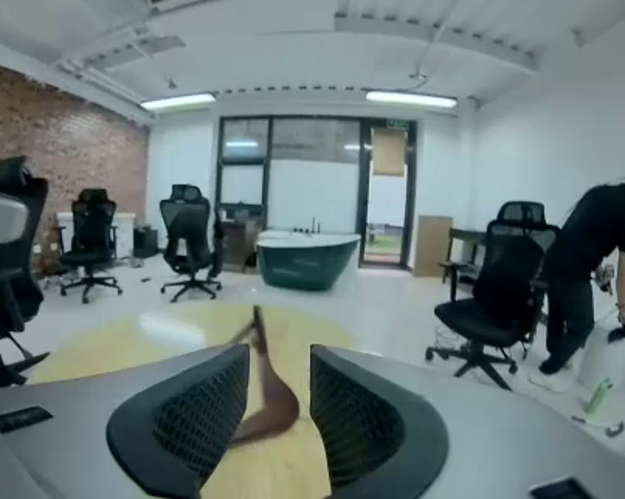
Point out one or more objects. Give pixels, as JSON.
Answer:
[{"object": "hanger", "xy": [269, 399]}]

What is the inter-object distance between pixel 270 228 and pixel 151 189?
463.0 cm

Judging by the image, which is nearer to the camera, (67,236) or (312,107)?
(67,236)

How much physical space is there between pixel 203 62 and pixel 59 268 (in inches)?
251.46

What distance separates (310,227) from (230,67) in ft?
17.493

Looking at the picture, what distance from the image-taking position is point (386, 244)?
775.9 centimetres

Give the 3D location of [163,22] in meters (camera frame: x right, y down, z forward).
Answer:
(-2.282, -3.685, 2.263)

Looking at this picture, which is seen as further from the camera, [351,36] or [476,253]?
[476,253]

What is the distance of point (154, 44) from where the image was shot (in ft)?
10.487

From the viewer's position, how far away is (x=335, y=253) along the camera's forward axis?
5076 millimetres

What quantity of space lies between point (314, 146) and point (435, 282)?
18.171 feet

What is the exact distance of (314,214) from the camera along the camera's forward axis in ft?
25.072

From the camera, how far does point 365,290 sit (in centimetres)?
576.6

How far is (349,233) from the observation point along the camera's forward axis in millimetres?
7726

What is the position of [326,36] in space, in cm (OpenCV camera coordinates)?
(46.0, -427.3, 368.4)

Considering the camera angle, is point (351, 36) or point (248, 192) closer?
point (351, 36)

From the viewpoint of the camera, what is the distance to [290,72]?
5.192 m

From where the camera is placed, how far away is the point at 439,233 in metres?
6.802
